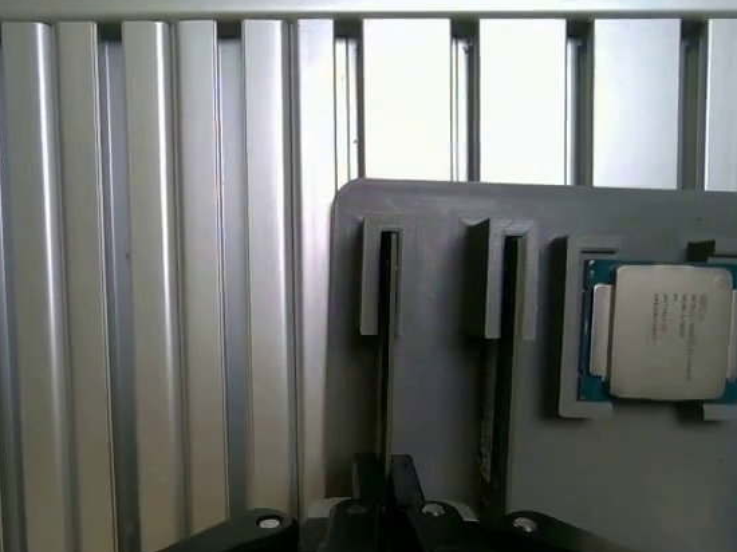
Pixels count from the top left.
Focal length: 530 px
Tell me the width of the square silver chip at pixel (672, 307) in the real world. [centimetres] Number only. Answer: 3.7
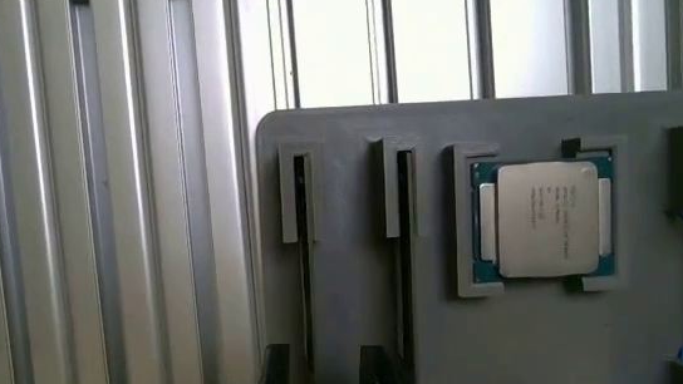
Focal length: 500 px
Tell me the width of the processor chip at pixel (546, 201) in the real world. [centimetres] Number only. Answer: 3.8
